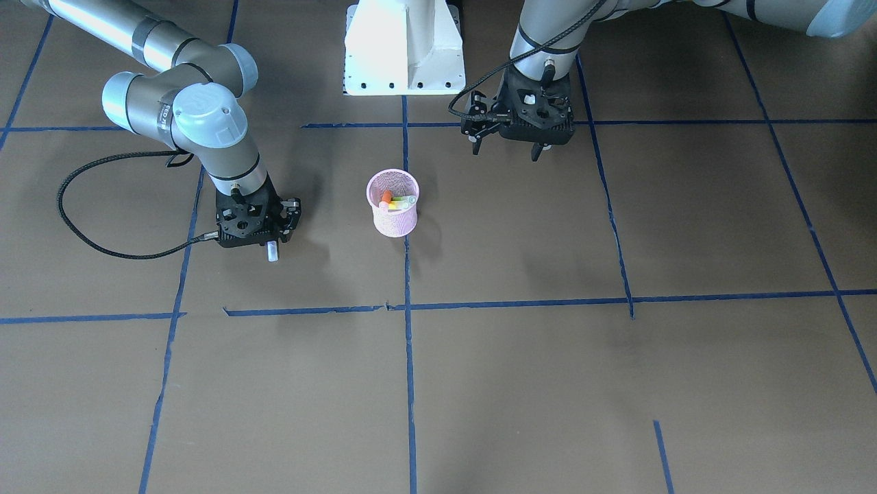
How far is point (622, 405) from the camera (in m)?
0.781
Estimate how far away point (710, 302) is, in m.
0.866
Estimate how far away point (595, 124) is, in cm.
102.0
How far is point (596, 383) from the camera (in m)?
0.794
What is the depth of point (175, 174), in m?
0.924
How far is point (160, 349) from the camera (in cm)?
78.5
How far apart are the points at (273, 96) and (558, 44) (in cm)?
70.4
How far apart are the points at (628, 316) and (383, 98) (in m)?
0.666
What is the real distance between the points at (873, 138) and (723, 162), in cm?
36.6
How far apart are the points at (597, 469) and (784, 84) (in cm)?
96.9
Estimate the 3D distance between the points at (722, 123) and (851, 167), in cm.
28.0
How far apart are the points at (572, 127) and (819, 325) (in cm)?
67.3
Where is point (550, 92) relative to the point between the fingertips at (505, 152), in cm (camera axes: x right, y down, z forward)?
2.9, -3.4, -17.3
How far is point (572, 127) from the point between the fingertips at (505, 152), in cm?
18.3
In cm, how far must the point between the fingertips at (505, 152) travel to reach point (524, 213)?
22.4
